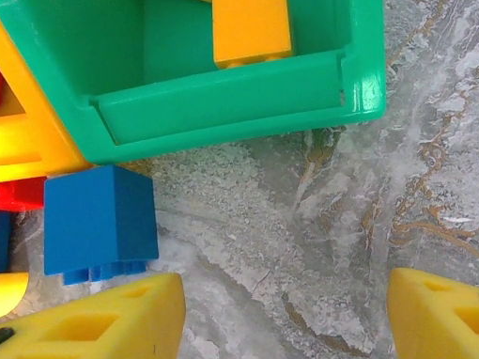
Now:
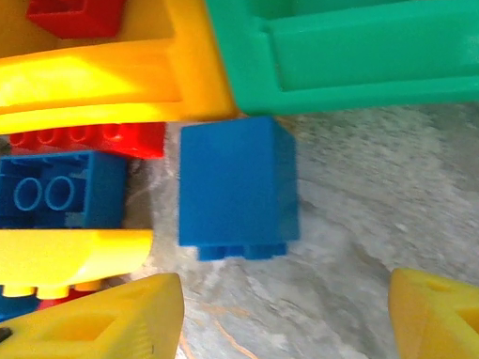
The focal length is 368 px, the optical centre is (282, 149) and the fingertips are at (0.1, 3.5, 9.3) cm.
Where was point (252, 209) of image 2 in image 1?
[101, 236]
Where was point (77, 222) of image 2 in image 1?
out of view
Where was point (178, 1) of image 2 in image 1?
[21, 87]
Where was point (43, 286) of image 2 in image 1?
out of view
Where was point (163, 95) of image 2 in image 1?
[26, 157]
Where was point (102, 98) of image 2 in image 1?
out of view
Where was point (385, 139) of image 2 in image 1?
[218, 171]
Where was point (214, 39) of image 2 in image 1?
[56, 112]
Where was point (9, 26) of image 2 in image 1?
out of view
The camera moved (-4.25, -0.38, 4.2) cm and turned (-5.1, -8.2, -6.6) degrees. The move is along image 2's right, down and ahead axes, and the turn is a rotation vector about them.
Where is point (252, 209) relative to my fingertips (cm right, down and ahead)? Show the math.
Same point in image 1: (101, 236)
Lens distortion: small
With the camera's turn undone = (101, 236) rotated by (5.1, 8.2, 6.6) degrees = (158, 181)
Shift in x = 158 - 252 = -94 px
Pixels from centre = 158 - 282 = -124 px
Depth = (focal length × move right - pixels from centre × move ahead) / shift = (368 × (-4.25) - (-124) × 4.2) / (-94) = (-1564 - (-520.8)) / (-94) = -1043.2 / (-94) = 11.1 cm
Right of the camera = (x - centre x) × depth / focal length = (252 - 282) × 11.1 / 368 = -0.9 cm
Down from the camera = (y - centre y) × depth / focal length = (209 - 149) × 11.1 / 368 = 1.8 cm
Offset = (right, down, depth) - fingertips = (-0.9, 1.8, 11.1) - (0.1, 3.5, 9.3) = (-1.0, -1.7, 1.8) cm
If I closed now, would that point be between the fingertips? no
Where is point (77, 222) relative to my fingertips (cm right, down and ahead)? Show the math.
Same point in image 1: out of view, so can't triangulate
Estimated depth ≈ 14.2 cm
Right of the camera = (x - centre x) × depth / focal length = (77 - 282) × 14.2 / 368 = -7.9 cm
Down from the camera = (y - centre y) × depth / focal length = (222 - 149) × 14.2 / 368 = 2.8 cm
Offset = (right, down, depth) - fingertips = (-7.9, 2.8, 14.2) - (0.1, 3.5, 9.3) = (-8.0, -0.7, 4.9) cm
If I closed now, would that point be between the fingertips? no
